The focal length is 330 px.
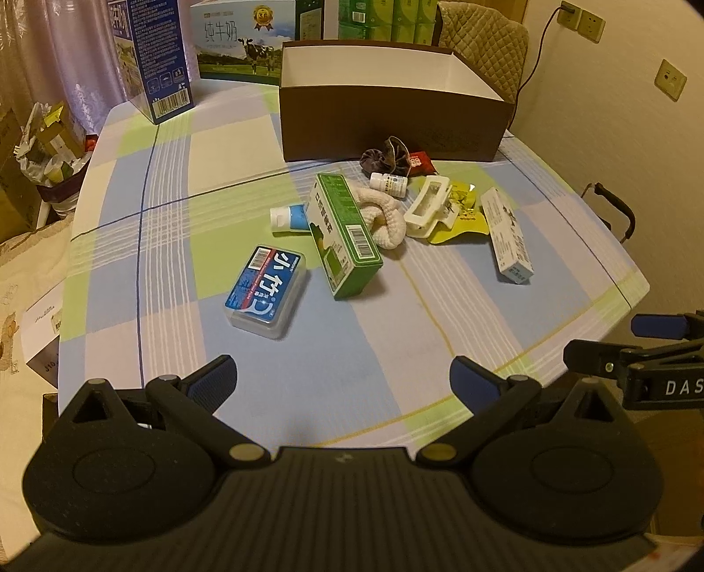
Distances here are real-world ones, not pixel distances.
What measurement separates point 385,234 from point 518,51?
103.3 cm

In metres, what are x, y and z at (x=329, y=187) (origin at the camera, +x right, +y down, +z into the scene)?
(-0.018, -0.103, 0.336)

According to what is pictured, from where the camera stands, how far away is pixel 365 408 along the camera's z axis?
0.284 meters

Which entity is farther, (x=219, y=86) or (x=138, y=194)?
(x=219, y=86)

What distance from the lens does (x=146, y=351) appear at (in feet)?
0.978

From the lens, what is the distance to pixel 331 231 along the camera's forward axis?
32.2cm

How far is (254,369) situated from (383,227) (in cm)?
20.1

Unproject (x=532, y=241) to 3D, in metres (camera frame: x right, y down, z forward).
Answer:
(0.260, -0.062, 0.409)

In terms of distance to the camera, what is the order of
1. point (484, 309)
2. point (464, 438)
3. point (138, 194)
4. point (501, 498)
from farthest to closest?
point (138, 194) > point (484, 309) > point (464, 438) > point (501, 498)

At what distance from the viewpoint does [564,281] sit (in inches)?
14.81

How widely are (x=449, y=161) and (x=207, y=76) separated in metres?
0.593

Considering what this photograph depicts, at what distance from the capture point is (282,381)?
0.965 feet

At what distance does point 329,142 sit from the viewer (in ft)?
1.408

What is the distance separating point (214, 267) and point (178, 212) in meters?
0.120

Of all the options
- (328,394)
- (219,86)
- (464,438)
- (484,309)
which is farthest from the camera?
(219,86)

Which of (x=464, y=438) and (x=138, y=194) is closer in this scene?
(x=464, y=438)

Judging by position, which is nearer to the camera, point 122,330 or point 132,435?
point 132,435

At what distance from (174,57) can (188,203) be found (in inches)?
12.51

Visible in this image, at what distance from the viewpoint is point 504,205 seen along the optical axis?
0.391m

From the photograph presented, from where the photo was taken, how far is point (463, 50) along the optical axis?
83.8 centimetres

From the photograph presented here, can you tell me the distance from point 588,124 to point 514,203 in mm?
688

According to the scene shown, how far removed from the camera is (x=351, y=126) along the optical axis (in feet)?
1.360

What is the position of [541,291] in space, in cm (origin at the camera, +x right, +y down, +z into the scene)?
(24.5, 0.6, 36.5)
